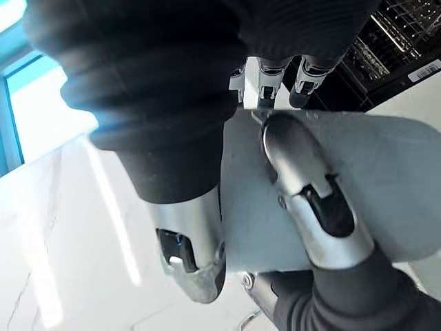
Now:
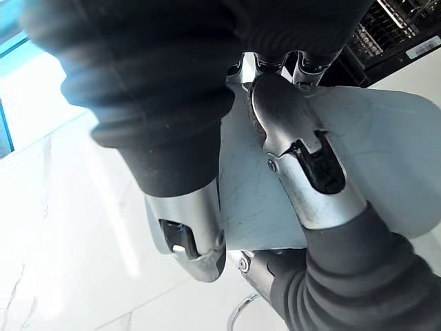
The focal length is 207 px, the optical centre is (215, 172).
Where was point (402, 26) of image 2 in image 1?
[403, 50]
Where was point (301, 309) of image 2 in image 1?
out of view
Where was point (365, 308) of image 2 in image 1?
out of view
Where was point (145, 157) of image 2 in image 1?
on the gripper
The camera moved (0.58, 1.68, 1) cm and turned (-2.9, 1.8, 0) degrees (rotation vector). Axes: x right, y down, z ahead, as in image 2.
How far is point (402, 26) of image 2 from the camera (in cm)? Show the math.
Match in image 1: (403, 50)
Lens distortion: too large to triangulate
Depth by eye ≈ 36.5 cm
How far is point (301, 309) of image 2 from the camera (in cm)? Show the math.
Match in image 1: out of view, so can't triangulate
Depth by eye ≈ 8.7 cm
